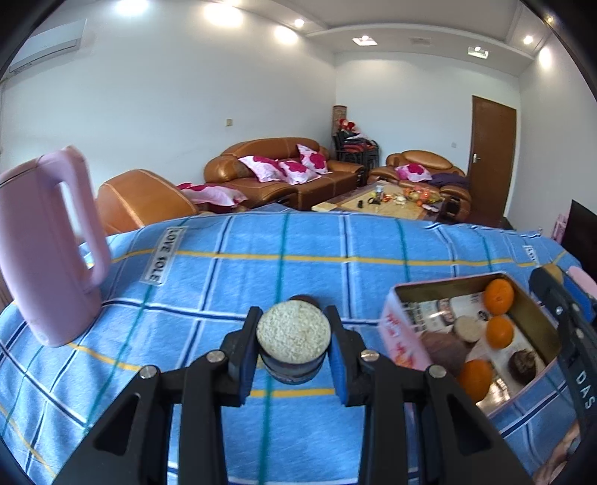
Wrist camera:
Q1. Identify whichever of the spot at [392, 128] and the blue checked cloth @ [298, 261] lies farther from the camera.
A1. The spot at [392, 128]

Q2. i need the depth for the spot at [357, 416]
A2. 132 millimeters

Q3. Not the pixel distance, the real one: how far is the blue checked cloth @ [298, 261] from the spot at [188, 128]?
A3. 2313 millimeters

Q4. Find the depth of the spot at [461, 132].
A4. 2619 millimeters

